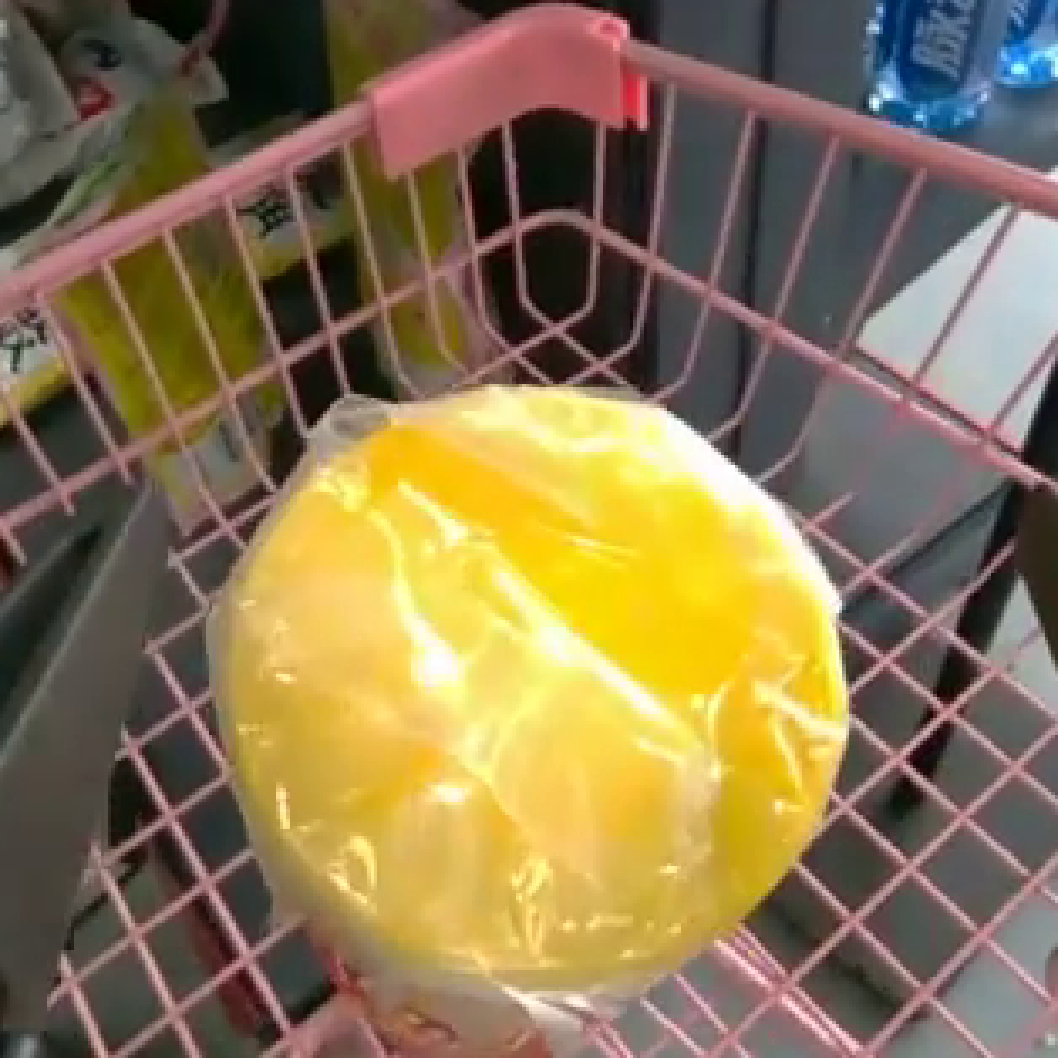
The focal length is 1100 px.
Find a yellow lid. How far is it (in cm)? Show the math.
Pixel: (530, 662)
Edges: (529, 389), (529, 985)
Apparent span = 985 - 389 = 596 px
Actual span ≈ 6.9 cm
Distance = focal length × actual span / apparent span = 1100 × 6.9 / 596 = 12.7 cm
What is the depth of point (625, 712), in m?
0.117
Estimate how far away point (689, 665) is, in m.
0.121
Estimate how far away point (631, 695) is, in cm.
11.8
